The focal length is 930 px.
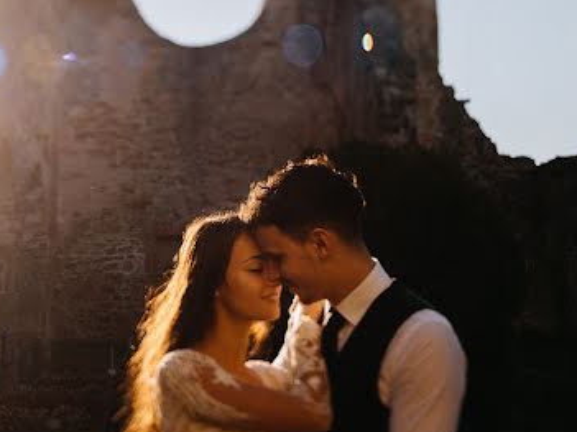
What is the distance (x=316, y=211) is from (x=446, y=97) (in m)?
19.8

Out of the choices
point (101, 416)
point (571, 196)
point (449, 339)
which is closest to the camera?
point (449, 339)

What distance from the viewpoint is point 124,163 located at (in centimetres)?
2041

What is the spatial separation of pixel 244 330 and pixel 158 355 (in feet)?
0.95

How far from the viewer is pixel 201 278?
2805 mm

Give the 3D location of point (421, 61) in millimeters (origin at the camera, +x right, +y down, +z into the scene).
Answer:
(3086, -3612, 21746)

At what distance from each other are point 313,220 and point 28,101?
1739cm

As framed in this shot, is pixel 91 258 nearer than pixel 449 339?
No

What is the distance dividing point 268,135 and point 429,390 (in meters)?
18.7

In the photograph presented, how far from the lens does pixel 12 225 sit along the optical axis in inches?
742

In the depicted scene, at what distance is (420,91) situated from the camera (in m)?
21.4

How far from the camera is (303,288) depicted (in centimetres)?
266

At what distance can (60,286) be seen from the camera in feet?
64.9

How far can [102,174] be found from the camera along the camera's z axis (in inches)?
801

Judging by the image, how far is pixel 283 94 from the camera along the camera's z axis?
21.0 metres

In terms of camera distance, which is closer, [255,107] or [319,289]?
[319,289]

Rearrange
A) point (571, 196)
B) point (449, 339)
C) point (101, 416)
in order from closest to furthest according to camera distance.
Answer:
point (449, 339)
point (101, 416)
point (571, 196)

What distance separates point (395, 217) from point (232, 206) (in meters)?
9.43

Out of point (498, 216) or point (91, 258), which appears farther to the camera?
point (91, 258)

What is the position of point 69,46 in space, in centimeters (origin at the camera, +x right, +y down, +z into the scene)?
(-492, -381, 2045)

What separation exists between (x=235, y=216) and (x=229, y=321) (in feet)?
1.31

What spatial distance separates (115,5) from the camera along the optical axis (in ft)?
67.9

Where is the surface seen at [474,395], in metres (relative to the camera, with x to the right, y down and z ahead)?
(2.16, 2.08, 11.13)
